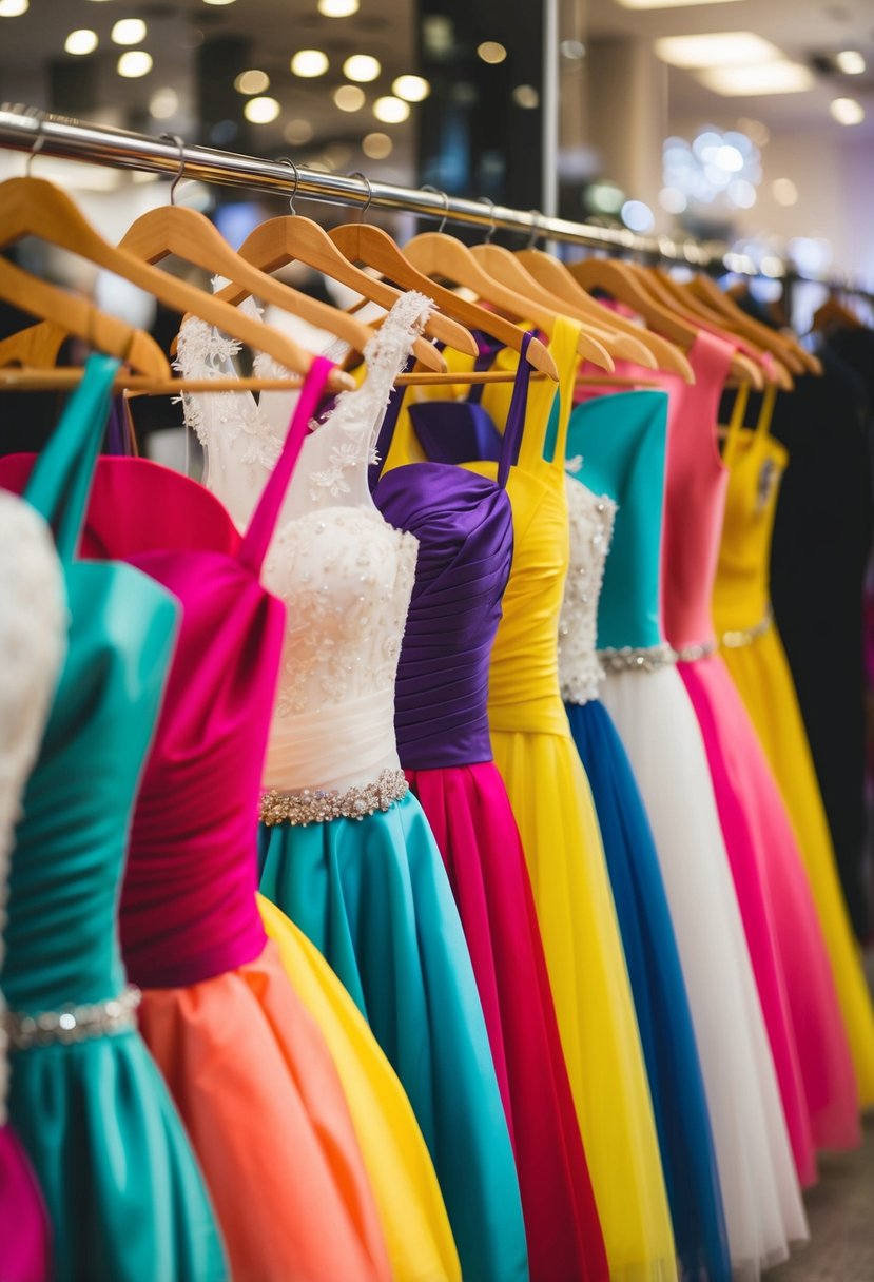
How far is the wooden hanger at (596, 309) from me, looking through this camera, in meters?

2.467 m

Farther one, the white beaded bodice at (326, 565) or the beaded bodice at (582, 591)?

The beaded bodice

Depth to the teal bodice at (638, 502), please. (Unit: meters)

2.463 m

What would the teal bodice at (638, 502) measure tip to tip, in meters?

0.302 m

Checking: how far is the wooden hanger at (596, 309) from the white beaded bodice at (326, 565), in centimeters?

66.9 cm

